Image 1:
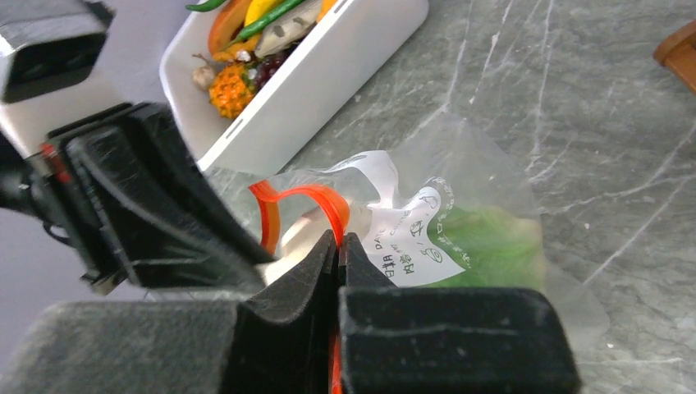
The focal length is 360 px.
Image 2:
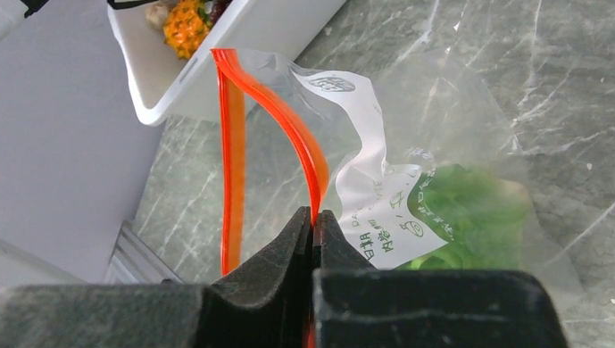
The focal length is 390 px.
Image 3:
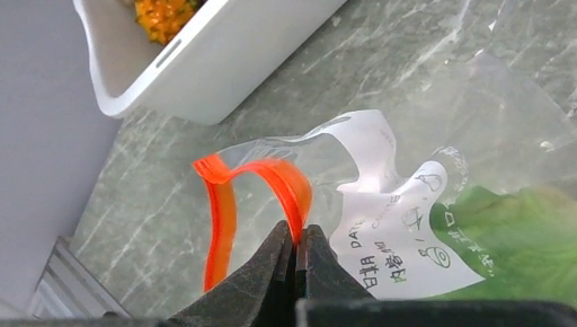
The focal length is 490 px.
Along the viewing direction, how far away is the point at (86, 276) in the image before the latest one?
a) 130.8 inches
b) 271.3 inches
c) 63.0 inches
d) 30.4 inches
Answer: d)
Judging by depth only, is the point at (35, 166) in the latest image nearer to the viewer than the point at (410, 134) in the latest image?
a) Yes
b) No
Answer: b)
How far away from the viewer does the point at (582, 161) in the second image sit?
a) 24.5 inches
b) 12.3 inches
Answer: b)
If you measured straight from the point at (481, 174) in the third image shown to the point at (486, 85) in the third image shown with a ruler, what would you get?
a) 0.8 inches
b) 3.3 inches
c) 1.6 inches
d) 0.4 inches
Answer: b)
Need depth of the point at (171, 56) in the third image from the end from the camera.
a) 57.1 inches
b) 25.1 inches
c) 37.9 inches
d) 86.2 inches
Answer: b)
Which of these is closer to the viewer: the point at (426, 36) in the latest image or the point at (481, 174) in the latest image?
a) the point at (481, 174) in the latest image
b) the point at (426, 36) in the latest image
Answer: a)
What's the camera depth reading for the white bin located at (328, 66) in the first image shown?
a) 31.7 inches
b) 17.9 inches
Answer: b)
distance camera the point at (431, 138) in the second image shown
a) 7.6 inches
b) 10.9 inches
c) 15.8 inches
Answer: c)
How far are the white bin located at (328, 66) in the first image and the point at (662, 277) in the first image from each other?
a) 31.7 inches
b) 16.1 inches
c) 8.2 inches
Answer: b)
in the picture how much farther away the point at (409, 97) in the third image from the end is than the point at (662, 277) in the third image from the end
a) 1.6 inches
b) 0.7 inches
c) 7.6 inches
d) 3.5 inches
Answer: c)
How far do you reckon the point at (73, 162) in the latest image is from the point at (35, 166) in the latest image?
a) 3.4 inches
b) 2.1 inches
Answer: b)
